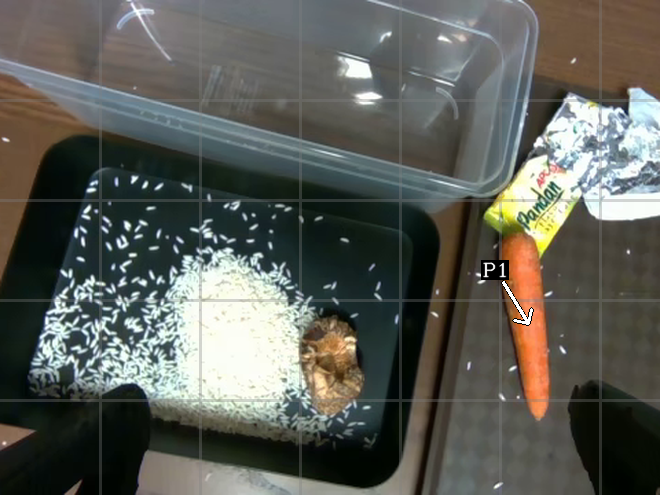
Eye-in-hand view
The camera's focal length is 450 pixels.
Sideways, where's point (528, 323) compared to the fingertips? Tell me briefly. Looks like 12.0 centimeters to the right.
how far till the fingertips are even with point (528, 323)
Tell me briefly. 19.3 centimeters in the pointing direction.
